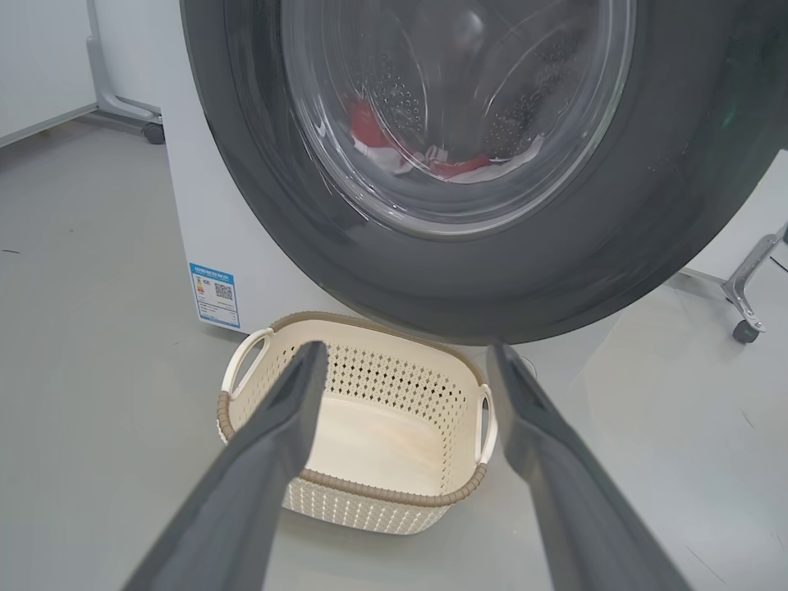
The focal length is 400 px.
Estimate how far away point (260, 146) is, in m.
0.43
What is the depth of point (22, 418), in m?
0.51
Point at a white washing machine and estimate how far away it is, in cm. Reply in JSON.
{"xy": [217, 204], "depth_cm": 50.9}
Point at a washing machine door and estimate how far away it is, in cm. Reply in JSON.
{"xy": [669, 204], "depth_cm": 26.5}
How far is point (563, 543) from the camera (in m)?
0.06
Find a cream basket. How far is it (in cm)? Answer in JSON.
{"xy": [347, 493], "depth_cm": 38.4}
